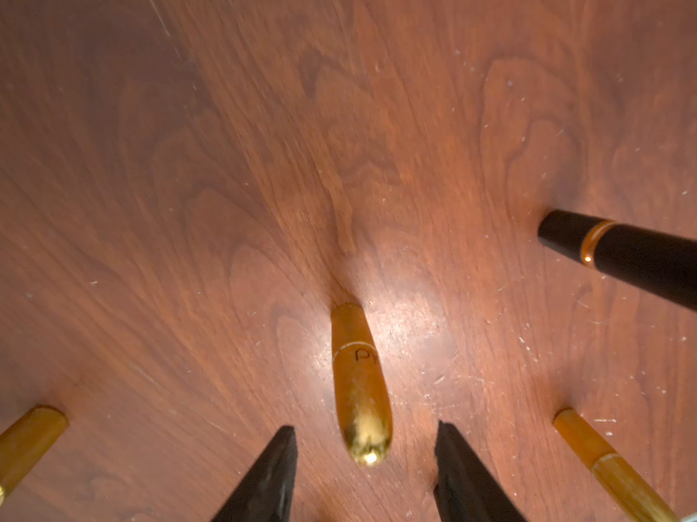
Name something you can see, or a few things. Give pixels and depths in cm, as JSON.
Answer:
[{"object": "gold lipstick", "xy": [360, 384], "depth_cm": 10.0}]

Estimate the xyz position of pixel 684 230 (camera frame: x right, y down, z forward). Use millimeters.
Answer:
(192, -16, 153)

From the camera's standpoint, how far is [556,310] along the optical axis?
16.3 cm

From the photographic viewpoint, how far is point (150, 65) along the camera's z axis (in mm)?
114

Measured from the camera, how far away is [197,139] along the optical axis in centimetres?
12.3

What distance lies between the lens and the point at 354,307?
0.147 m

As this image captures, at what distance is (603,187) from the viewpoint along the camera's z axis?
0.141m

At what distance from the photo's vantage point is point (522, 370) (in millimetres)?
175

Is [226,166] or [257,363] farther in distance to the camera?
[257,363]

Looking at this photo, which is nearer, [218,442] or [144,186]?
[144,186]

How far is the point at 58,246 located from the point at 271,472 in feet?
0.431

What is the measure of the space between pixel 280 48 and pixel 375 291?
0.104 metres

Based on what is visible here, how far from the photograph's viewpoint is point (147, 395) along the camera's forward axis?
158 millimetres

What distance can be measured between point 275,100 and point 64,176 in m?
0.087

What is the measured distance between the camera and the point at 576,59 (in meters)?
0.123

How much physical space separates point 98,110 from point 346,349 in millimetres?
126

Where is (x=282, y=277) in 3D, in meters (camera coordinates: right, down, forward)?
(-0.031, 0.008, 0.143)
